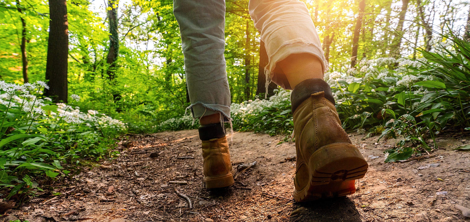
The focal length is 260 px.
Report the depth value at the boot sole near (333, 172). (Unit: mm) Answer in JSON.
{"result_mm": 455}
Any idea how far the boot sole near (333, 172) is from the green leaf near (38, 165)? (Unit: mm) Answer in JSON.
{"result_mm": 700}
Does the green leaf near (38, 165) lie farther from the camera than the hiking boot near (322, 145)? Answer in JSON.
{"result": true}
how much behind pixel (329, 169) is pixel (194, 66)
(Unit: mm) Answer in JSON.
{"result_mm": 257}
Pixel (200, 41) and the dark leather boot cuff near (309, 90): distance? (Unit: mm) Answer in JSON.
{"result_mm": 338}
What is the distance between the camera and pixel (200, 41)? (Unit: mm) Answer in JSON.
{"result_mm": 707}
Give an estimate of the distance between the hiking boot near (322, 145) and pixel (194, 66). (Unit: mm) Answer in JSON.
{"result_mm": 402}
